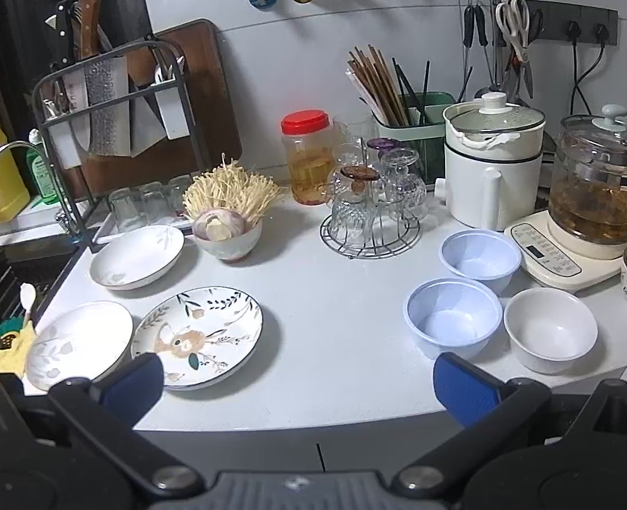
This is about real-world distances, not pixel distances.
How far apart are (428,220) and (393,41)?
35.9 cm

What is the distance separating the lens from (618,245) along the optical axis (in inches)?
19.20

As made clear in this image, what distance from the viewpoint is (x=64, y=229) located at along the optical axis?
34.42 inches

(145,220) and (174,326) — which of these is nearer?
(174,326)

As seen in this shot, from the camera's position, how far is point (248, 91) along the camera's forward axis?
789 millimetres

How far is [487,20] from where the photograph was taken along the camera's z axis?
0.655 metres

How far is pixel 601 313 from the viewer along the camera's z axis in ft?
1.553

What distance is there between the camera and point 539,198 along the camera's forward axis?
2.215 ft

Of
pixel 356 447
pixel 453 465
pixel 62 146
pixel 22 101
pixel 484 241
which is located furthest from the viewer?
pixel 22 101

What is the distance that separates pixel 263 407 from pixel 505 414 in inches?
16.02

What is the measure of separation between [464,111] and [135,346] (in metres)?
0.655

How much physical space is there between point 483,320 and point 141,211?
2.243 ft

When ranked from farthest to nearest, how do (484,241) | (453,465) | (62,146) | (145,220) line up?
(145,220) → (62,146) → (484,241) → (453,465)

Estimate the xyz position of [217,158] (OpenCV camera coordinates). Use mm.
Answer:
(-186, -189, 793)

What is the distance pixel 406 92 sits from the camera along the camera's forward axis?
760mm

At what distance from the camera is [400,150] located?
0.655 m

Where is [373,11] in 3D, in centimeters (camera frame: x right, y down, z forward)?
(11.9, -46.8, 70.5)

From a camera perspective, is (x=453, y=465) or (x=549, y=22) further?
(x=549, y=22)

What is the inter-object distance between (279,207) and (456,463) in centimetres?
78.5

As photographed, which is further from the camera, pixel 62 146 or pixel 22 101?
pixel 22 101

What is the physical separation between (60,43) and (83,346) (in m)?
0.512

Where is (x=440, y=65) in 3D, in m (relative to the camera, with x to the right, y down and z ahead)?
(0.260, -0.382, 0.763)

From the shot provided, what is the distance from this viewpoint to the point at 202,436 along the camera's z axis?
42.7cm
